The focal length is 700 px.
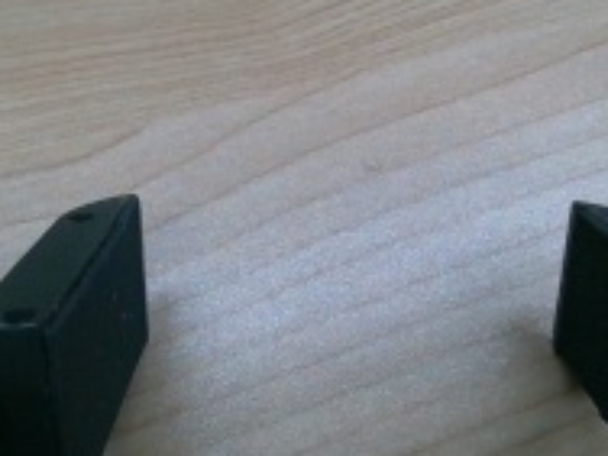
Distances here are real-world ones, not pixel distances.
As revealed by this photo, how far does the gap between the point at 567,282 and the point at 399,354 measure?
1.11 inches

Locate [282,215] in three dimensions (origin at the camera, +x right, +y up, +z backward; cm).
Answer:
(-0.4, 0.2, -12.0)

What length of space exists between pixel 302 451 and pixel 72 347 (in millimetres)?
44

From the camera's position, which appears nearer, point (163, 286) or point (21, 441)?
point (21, 441)

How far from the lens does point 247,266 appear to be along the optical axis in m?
0.115

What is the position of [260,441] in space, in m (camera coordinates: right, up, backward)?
(-0.006, -0.031, -0.102)

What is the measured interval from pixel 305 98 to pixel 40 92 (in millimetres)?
50

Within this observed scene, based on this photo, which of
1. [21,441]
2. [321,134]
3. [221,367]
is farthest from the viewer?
[321,134]

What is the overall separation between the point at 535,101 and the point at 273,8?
55 mm

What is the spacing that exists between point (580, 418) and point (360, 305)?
0.036 metres

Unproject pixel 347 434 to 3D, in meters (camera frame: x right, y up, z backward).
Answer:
(0.006, -0.030, -0.103)

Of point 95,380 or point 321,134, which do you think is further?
point 321,134

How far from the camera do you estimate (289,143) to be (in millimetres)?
126

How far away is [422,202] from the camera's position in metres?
0.122

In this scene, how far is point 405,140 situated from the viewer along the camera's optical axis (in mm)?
128

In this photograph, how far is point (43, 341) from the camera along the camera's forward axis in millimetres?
64

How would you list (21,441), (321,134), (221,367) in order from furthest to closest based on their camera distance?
(321,134) → (221,367) → (21,441)

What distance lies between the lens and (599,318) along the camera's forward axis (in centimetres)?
8.6

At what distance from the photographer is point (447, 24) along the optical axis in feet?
0.463

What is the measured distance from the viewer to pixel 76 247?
0.256 ft

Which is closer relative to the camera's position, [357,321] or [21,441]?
[21,441]

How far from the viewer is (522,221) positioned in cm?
12.1

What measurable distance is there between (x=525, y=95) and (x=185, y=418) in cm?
8.5
